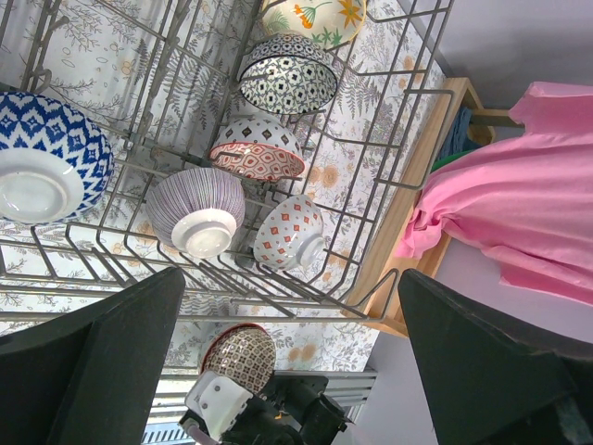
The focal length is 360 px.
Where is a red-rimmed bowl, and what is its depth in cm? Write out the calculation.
Position in the image: (264, 147)
Endpoints: (213, 147), (299, 147)
Apparent span = 299 - 213 = 86 px
Actual span: about 9.9 cm
Depth = focal length * actual span / apparent span = 360 * 9.9 / 86 = 41.4 cm
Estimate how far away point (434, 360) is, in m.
0.114
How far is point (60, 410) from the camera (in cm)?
7.3
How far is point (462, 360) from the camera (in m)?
0.095
